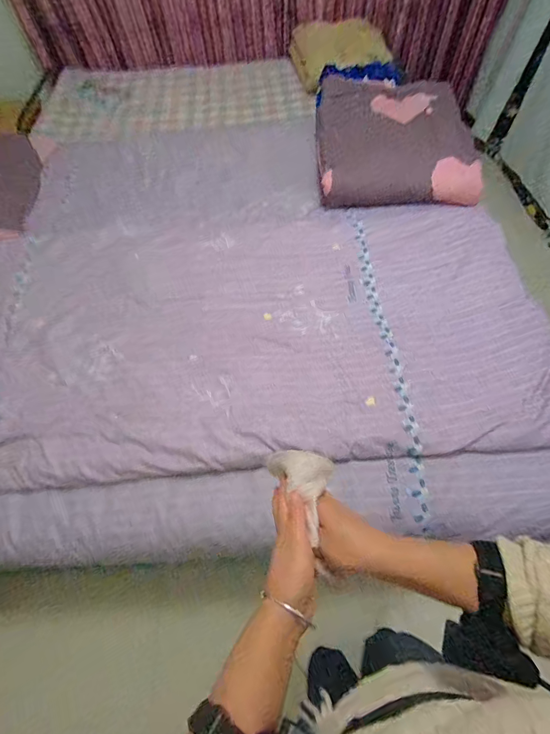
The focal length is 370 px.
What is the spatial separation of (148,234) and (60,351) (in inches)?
20.40

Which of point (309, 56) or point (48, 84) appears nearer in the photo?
point (309, 56)

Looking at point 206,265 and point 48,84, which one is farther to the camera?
point 48,84

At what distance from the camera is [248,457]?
86.9 centimetres

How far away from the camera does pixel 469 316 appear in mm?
1028

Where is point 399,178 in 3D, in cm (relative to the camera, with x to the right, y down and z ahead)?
(45.5, -68.5, 133.2)

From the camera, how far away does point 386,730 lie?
0.275 meters

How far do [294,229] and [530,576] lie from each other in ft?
4.134

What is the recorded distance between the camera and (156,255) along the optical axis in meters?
1.263

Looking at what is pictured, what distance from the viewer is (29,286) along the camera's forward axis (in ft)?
3.941

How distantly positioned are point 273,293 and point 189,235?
0.409 meters

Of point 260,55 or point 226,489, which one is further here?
point 260,55

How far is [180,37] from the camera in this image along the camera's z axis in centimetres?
209.3

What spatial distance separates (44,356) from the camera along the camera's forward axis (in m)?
1.070

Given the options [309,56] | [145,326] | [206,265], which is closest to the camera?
[145,326]

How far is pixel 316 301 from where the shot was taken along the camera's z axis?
1153 millimetres

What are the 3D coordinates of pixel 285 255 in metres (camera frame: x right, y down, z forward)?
(0.038, -0.390, 1.276)

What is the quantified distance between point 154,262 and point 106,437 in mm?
633

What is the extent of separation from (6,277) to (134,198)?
540 mm

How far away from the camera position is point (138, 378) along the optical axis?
1.008 meters

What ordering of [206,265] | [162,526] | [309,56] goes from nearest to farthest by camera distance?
1. [162,526]
2. [206,265]
3. [309,56]

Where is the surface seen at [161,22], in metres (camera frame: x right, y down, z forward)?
(-0.637, -1.927, 2.046)

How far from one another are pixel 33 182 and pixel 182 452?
1444 mm
